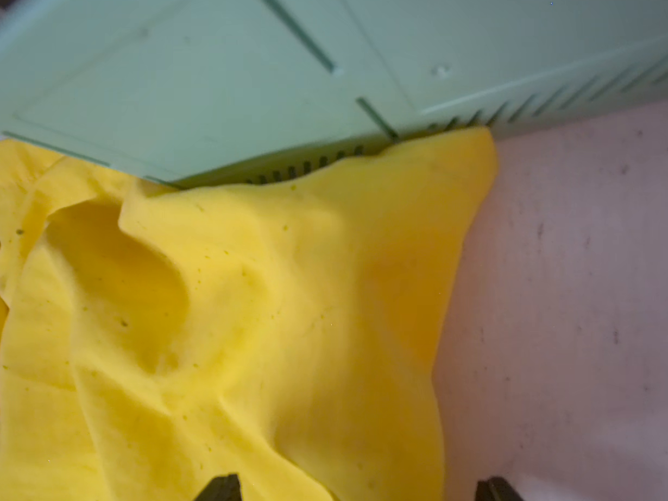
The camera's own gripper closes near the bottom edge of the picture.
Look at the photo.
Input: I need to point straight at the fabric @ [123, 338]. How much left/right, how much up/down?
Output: 0.093 metres to the left; 0.012 metres up
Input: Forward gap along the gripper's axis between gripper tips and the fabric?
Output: 0.052 metres
